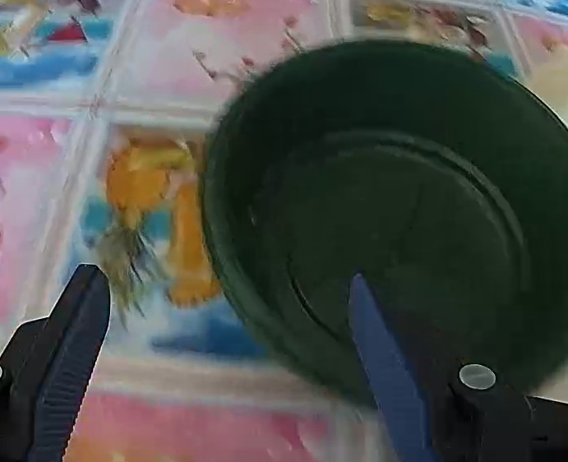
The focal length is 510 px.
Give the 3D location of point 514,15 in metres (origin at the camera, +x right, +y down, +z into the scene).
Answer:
(0.196, -0.170, 0.362)

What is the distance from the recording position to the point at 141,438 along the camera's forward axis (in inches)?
7.41

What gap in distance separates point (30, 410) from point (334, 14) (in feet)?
1.081

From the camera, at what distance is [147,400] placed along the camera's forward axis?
0.196 meters

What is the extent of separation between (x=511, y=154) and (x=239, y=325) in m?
0.156

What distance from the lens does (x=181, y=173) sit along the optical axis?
25.4cm

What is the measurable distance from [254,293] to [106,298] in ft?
0.191

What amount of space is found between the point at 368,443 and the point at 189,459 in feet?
0.238

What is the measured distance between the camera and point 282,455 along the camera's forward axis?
0.192 metres

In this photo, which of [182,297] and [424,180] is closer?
[182,297]

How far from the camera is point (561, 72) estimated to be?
0.878 feet

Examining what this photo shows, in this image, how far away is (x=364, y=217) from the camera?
0.819 ft

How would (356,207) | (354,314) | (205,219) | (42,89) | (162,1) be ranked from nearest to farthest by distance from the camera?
(354,314)
(205,219)
(356,207)
(42,89)
(162,1)

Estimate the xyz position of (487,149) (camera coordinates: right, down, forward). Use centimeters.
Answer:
(10.7, -3.9, 24.7)

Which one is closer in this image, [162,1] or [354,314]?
[354,314]

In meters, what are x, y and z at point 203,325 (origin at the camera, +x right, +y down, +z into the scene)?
(-0.034, 0.041, 0.216)

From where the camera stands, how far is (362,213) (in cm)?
25.1

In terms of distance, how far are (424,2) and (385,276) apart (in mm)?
236

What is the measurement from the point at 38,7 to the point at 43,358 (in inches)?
13.00

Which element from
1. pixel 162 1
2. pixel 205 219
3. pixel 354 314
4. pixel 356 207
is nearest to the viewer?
pixel 354 314

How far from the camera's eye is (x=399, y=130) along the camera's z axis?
263 mm

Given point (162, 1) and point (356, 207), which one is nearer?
point (356, 207)

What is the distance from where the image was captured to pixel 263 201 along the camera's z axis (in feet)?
0.782
